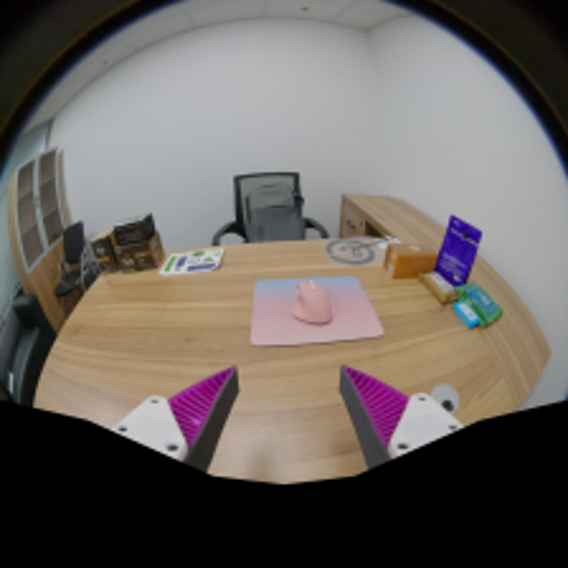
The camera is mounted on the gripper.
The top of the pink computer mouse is five centimetres above the table.
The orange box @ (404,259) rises eight centimetres from the table.
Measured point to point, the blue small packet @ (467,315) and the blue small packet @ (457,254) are nineteen centimetres apart.
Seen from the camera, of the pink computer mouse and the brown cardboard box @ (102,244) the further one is the brown cardboard box.
